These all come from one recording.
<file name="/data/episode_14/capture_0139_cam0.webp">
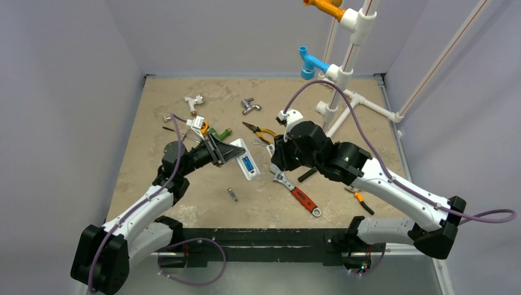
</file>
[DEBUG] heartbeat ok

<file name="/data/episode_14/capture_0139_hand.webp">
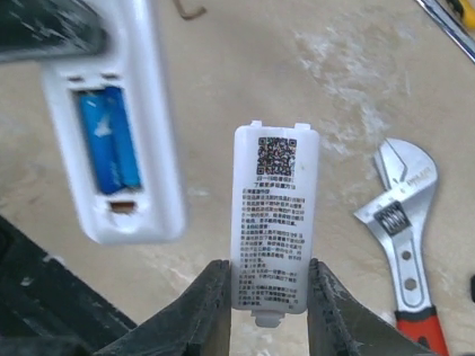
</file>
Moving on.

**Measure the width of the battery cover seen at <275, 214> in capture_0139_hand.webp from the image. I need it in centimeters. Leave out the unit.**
2.3

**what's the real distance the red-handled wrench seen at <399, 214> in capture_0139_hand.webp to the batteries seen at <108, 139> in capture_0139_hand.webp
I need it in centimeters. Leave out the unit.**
22.4

